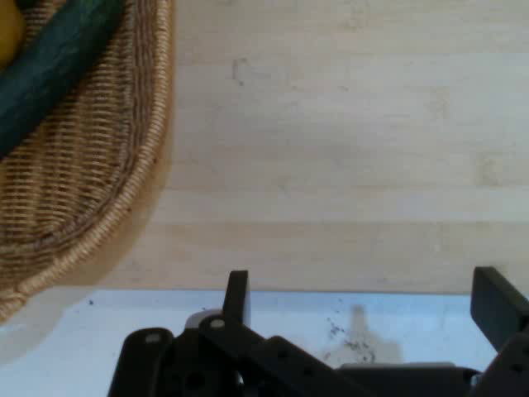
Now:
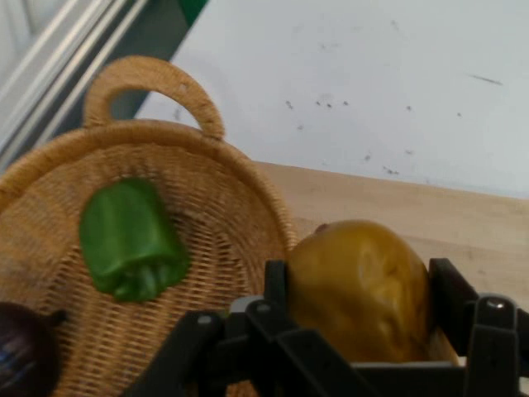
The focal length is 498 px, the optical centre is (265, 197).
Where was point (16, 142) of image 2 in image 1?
out of view
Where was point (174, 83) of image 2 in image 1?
out of view
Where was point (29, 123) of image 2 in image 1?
out of view
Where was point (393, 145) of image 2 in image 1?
out of view
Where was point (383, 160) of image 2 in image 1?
out of view
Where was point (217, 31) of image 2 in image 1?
out of view
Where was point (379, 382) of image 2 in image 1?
on the gripper
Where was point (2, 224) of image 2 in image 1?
out of view
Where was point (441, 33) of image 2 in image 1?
out of view
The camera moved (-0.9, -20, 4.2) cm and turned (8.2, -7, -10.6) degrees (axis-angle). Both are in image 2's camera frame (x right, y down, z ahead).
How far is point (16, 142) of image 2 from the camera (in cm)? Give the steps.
Same point in image 1: out of view, so can't triangulate
Depth ≈ 54.8 cm
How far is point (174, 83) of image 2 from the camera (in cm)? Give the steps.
Same point in image 1: out of view, so can't triangulate
Depth ≈ 33.9 cm
